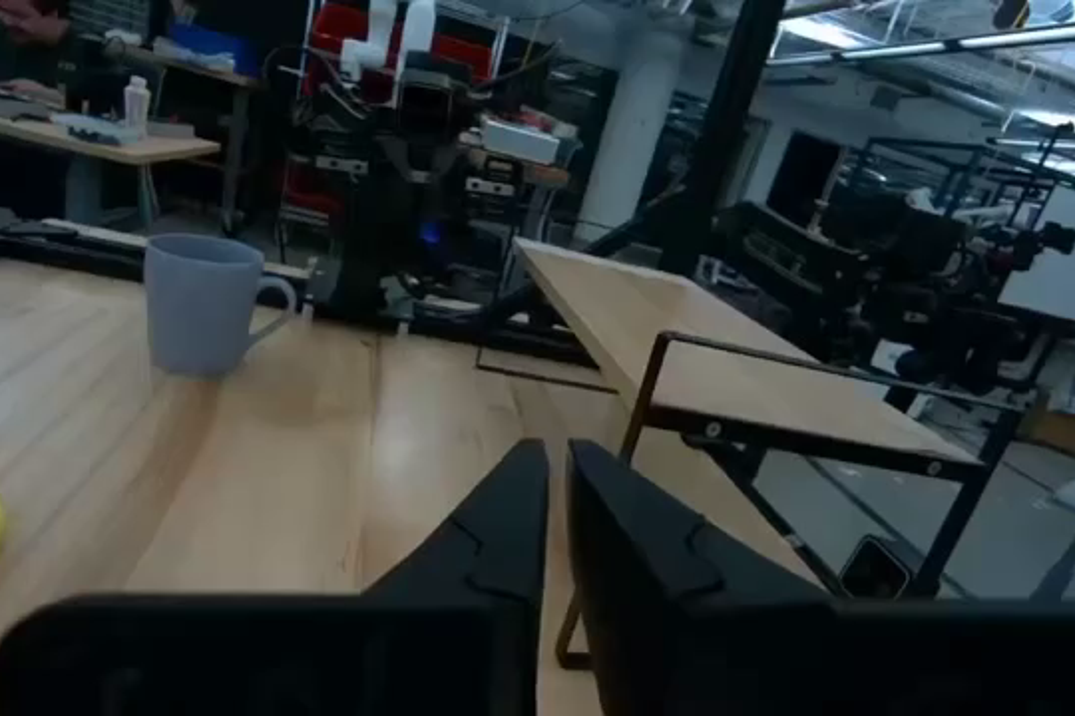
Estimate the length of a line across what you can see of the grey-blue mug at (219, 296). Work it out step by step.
True size ≈ 12.0 cm
Edges: (219, 237), (219, 374)
Size in the image = 374 − 237 = 137 px
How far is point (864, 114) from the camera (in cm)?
418.8
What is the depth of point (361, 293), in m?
0.734
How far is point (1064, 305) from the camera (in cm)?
346.9
